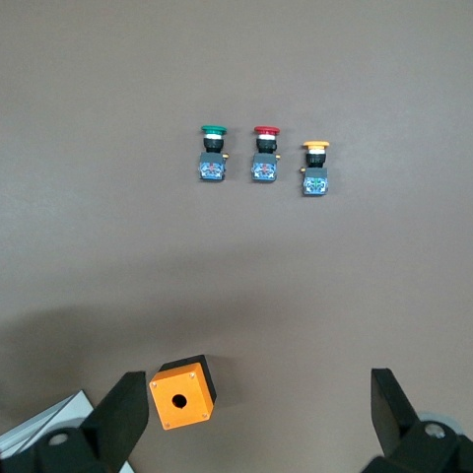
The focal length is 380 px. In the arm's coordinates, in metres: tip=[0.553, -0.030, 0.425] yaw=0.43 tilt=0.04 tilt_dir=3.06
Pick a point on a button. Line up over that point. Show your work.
Button: at (211, 150)
Going straight down, the gripper lands at: (284, 250)
Error right in the picture: about -0.105 m
Error up in the picture: about 0.150 m
Picture right, in the arm's axes = (cos(yaw), sin(yaw)) = (cos(0.43), sin(0.43)) = (0.909, 0.417)
Picture up, in the arm's axes = (-sin(yaw), cos(yaw)) = (-0.417, 0.909)
Move = error right * picture right + error up * picture up = -0.105 * (0.909, 0.417) + 0.150 * (-0.417, 0.909) = (-0.158, 0.093) m
New position = tip + move = (0.553, -0.030) + (-0.158, 0.093) = (0.395, 0.063) m
Length of the move = sqrt((-0.158)^2 + 0.093^2) = 0.183 m
Lined up already (within 0.02 m)? 0.183 >= 0.02, so no
